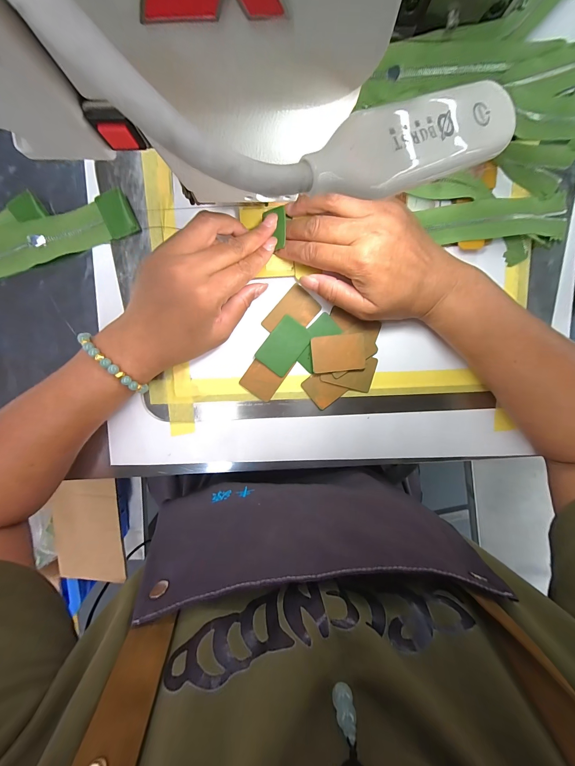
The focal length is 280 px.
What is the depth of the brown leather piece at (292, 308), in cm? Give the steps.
Opposite edges: (305, 289), (268, 332)
Actual size ≈ 5.4 cm
Apparent size = √((305 - 268)² + (332 - 289)²) = 57 px
Distance = focal length × actual size / apparent size = 280 × 5.4 / 57 = 26.5 cm
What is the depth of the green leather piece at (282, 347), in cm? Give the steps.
Opposite edges: (300, 324), (268, 369)
Actual size ≈ 5.3 cm
Apparent size = √((300 - 268)² + (369 - 324)²) = 55 px
Distance = focal length × actual size / apparent size = 280 × 5.3 / 55 = 27.0 cm
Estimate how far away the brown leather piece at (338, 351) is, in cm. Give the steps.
Opposite edges: (311, 353), (365, 353)
Actual size ≈ 5.2 cm
Apparent size = 365 - 311 = 54 px
Distance = focal length × actual size / apparent size = 280 × 5.2 / 54 = 27.0 cm
